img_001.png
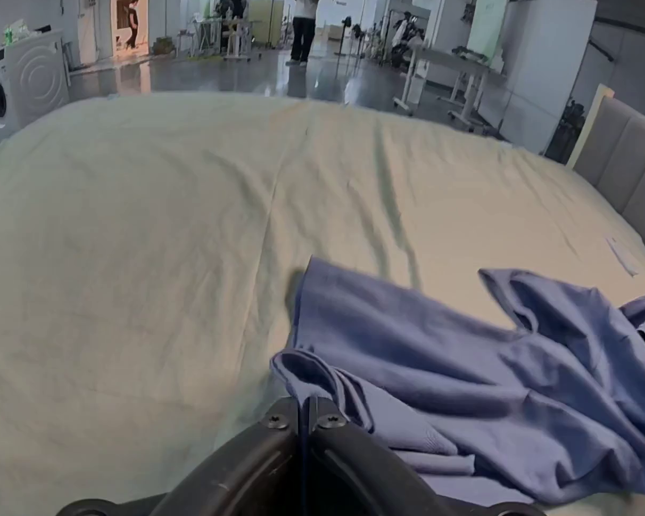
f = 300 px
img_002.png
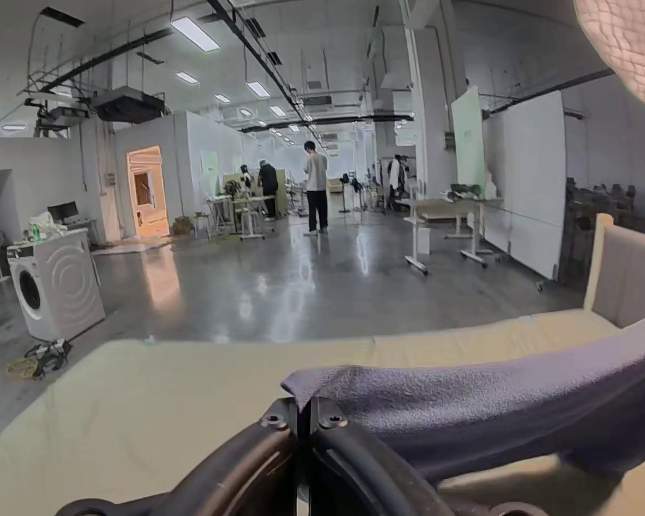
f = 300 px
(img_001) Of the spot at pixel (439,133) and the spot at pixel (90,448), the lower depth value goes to the spot at pixel (90,448).
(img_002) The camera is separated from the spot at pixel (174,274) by 3.56m.
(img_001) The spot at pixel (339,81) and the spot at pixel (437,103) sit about 1.35m from each other.
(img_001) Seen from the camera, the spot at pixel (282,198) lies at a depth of 0.39m.
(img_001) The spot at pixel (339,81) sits 3.66m from the camera.
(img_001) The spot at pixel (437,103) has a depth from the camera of 3.61m.
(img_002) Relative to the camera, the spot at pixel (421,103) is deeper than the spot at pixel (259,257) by 1.01m.
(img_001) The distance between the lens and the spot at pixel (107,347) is 0.21m.
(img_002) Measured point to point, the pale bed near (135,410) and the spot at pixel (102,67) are 7.64m apart.
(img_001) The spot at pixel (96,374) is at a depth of 0.19m.
